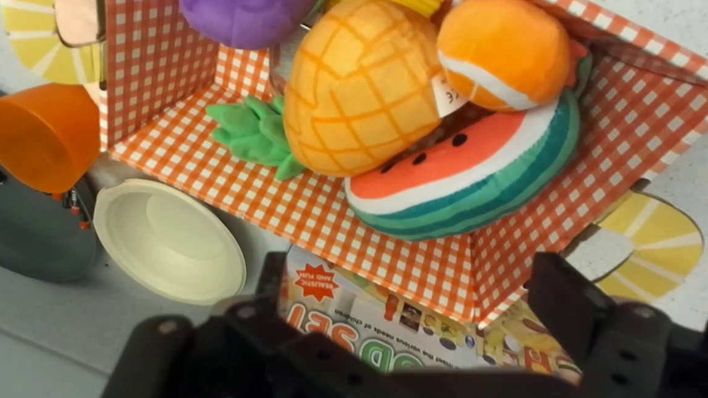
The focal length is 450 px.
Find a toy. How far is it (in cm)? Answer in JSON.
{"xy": [361, 111], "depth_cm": 20.8}
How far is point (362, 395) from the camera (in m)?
0.08
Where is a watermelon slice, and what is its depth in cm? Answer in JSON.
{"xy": [436, 194], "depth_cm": 21.9}
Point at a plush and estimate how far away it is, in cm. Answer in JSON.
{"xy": [510, 55], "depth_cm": 16.9}
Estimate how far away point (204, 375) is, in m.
0.11
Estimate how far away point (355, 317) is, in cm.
27.1
